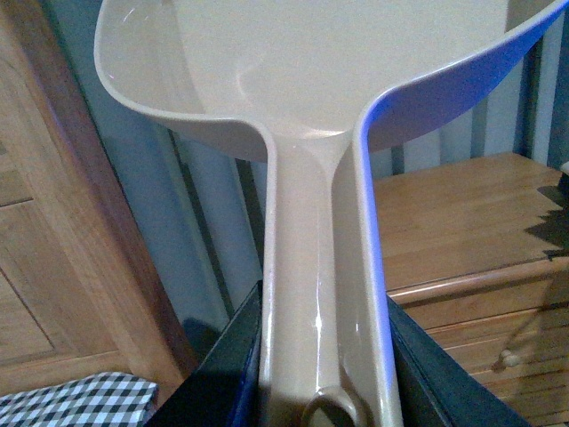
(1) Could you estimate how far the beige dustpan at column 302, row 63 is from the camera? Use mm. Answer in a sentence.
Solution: The beige dustpan at column 302, row 63 sits 189 mm from the camera.
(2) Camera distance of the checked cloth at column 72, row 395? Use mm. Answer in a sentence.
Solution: The picture puts the checked cloth at column 72, row 395 at a depth of 443 mm.
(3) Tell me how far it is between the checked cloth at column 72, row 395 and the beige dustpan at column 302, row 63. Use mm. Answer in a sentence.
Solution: The estimated distance from the beige dustpan at column 302, row 63 to the checked cloth at column 72, row 395 is 485 mm.
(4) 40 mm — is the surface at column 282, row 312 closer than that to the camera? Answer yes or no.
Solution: no
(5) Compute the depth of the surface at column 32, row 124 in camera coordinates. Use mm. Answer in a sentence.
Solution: The surface at column 32, row 124 lies at roughly 340 mm from the camera.
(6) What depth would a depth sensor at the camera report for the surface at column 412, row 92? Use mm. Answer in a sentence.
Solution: The picture puts the surface at column 412, row 92 at a depth of 97 mm.
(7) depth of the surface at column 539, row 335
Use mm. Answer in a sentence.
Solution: The camera is separated from the surface at column 539, row 335 by 527 mm.
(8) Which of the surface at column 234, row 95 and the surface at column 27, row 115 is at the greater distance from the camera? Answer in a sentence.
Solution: Of the surface at column 234, row 95 and the surface at column 27, row 115, the camera is farther from the surface at column 27, row 115.
